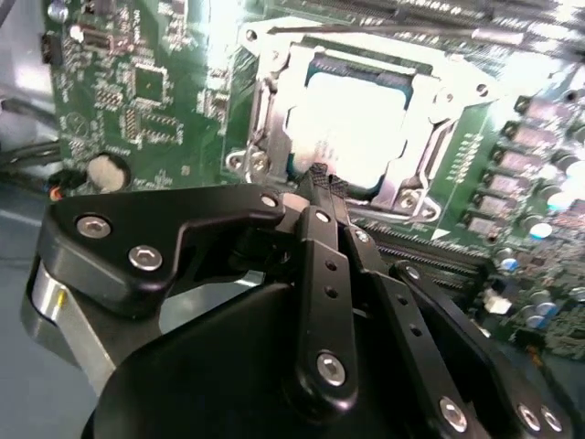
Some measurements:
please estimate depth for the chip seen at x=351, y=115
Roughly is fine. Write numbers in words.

fifteen centimetres

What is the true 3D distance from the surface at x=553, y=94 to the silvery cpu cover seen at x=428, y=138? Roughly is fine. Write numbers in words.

five centimetres

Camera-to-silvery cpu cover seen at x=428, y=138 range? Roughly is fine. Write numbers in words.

fifteen centimetres

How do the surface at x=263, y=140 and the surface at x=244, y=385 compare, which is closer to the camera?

the surface at x=244, y=385

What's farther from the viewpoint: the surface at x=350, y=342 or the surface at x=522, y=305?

the surface at x=522, y=305

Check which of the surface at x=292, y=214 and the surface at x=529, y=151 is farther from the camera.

the surface at x=529, y=151

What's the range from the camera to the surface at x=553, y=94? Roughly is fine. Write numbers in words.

fourteen centimetres

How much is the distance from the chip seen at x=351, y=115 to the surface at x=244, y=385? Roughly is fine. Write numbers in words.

twelve centimetres

